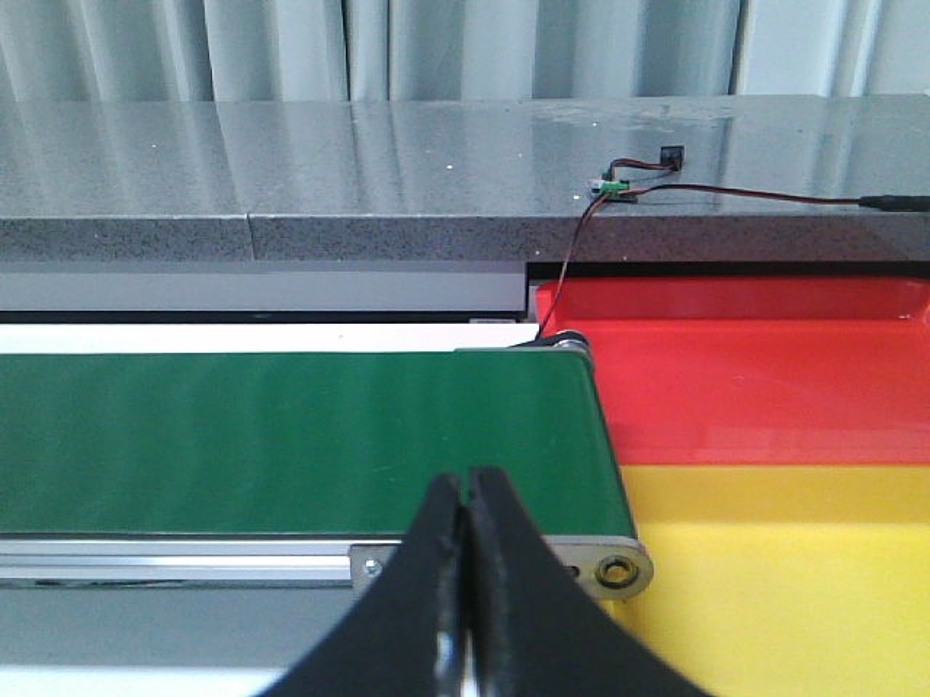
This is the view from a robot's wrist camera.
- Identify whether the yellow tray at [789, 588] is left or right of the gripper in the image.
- Right.
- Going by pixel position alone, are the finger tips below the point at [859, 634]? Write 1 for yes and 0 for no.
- 0.
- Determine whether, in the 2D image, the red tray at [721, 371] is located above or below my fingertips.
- Above.
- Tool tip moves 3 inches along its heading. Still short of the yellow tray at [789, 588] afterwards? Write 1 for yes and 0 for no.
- 1
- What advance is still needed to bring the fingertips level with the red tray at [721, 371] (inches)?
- Around 14.8 inches.
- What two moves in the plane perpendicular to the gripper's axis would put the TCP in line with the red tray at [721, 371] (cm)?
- Right 18.2 centimetres and down 13.7 centimetres.
